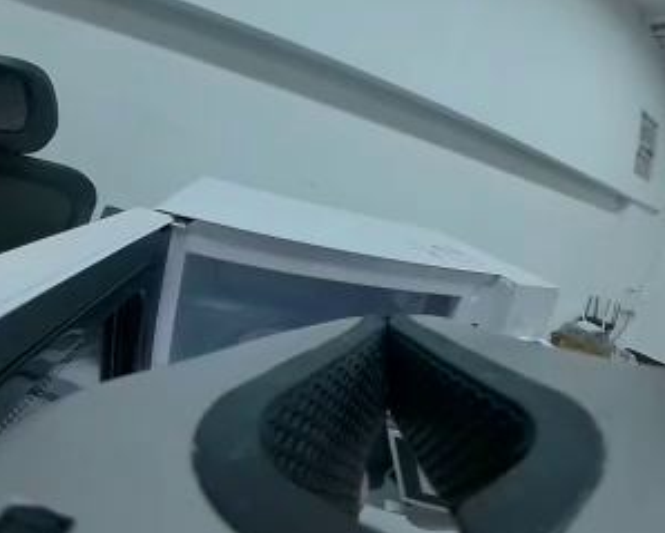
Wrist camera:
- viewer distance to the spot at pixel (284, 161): 1330 mm.
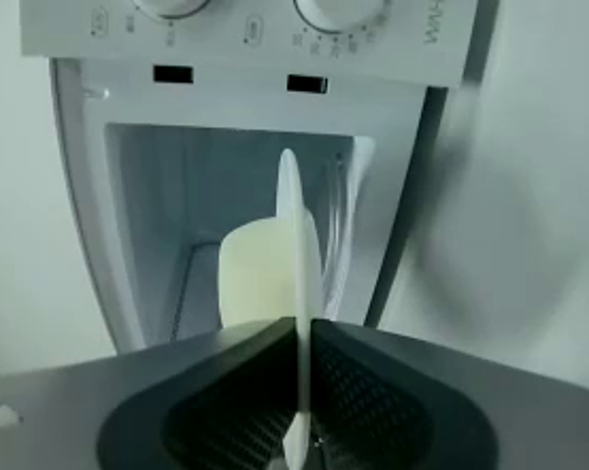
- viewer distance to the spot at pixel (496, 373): 72 mm.
